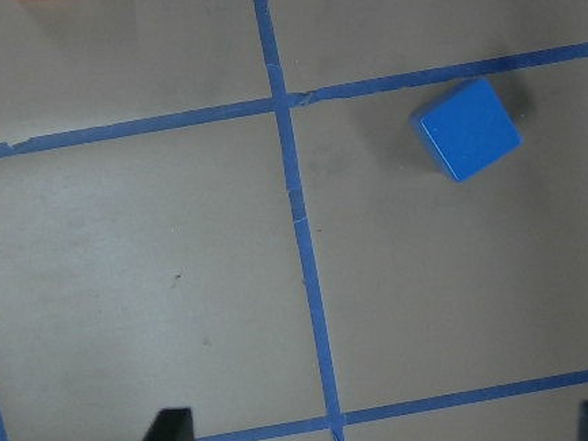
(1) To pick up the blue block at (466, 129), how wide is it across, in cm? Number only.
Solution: 5.2
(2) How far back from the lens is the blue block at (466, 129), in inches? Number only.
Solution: 15.6
